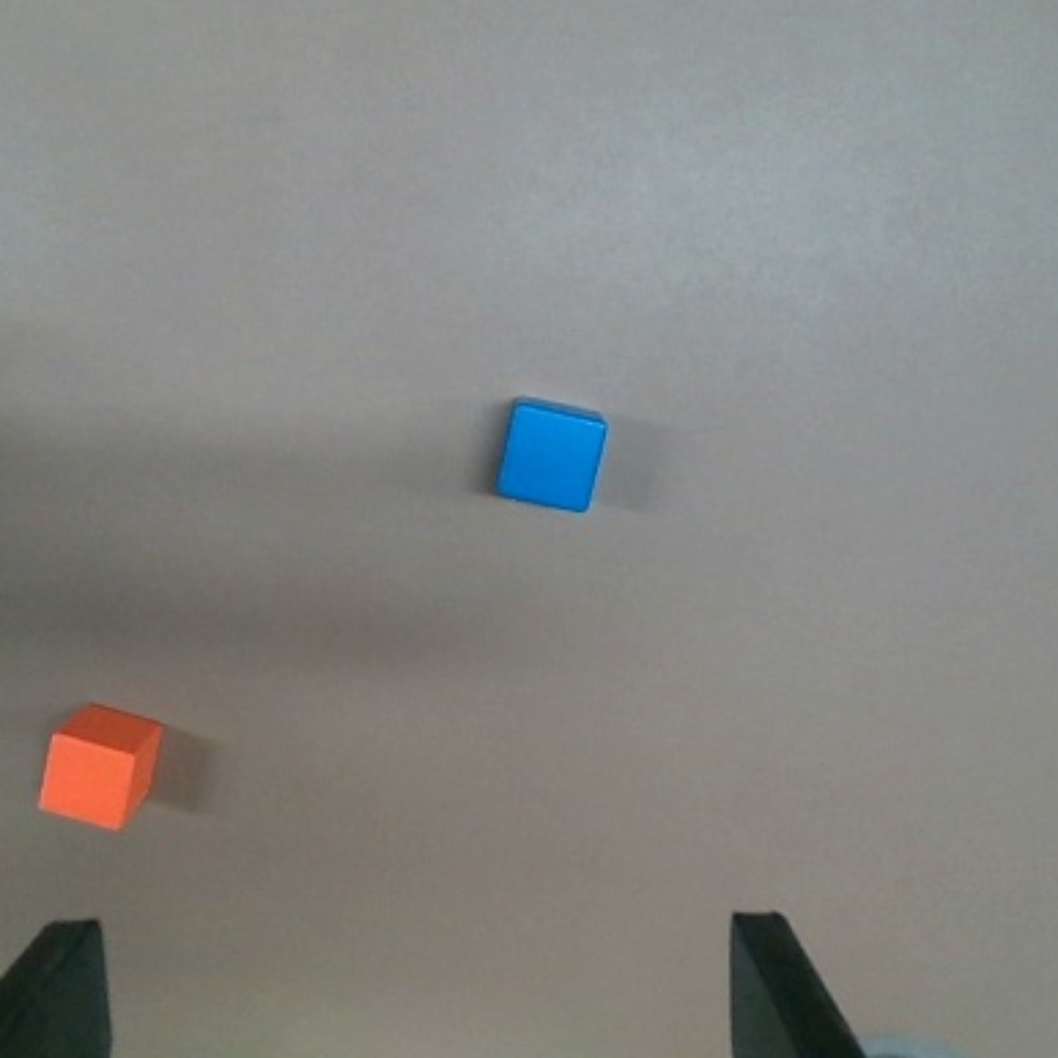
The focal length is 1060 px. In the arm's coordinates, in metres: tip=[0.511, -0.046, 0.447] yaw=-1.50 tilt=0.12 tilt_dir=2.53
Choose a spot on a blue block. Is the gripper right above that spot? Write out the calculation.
Blue block: at (552, 459)
Going straight down, the gripper lands at: (518, 500)
Error right in the image ≈ 0.018 m
Error up in the image ≈ 0.022 m
Image right, in the arm's axes = (cos(yaw), sin(yaw)) = (cos(-1.50), sin(-1.50)) = (0.071, -0.997)
Image up, in the arm's axes = (-sin(yaw), cos(yaw)) = (0.997, 0.071)
Move = error right × image right + error up × image up = 0.018 × (0.071, -0.997) + 0.022 × (0.997, 0.071) = (0.023, -0.016) m
Goal = tip + move = (0.511, -0.046) + (0.023, -0.016) = (0.534, -0.062) m
Distance to move = √(0.023² + (-0.016)²) = 0.028 m
Lined up (within 0.02 m)? 0.028 ≥ 0.02, so no
